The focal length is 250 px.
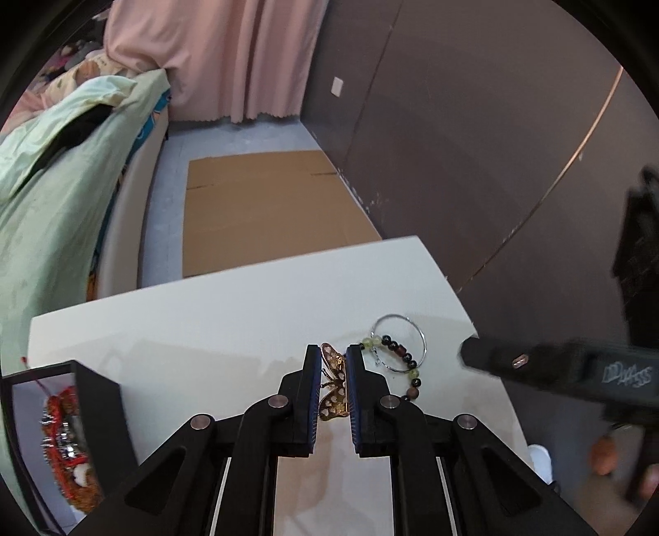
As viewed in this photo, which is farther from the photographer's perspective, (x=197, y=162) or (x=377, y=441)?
(x=197, y=162)

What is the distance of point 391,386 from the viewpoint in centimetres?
17.7

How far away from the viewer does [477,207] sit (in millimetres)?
517

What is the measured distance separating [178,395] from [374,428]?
0.459 ft

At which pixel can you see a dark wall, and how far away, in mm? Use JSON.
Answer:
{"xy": [494, 164], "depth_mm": 438}

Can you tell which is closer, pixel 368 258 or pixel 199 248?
pixel 368 258

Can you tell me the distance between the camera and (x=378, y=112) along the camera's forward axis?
0.740 metres

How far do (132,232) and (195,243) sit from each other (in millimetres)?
238

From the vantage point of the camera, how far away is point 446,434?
6.5 cm

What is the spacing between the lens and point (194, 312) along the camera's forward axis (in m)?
0.174

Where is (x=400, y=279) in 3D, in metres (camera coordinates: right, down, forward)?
(0.065, -0.006, 0.232)

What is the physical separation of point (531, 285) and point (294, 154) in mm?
1133

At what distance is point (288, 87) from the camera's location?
3.560 feet

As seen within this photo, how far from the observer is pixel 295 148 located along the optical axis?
115.6 cm

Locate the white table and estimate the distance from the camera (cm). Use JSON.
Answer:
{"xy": [205, 330], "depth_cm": 16.9}

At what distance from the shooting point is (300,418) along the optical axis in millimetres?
75

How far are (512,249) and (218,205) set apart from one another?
36.52 inches

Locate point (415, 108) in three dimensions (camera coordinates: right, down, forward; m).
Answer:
(0.252, -0.532, 0.589)

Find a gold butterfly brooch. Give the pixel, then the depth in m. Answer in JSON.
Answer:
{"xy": [335, 388], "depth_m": 0.119}

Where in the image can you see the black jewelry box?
[82, 432]

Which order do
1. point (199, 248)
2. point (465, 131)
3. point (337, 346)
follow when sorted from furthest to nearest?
point (199, 248), point (465, 131), point (337, 346)
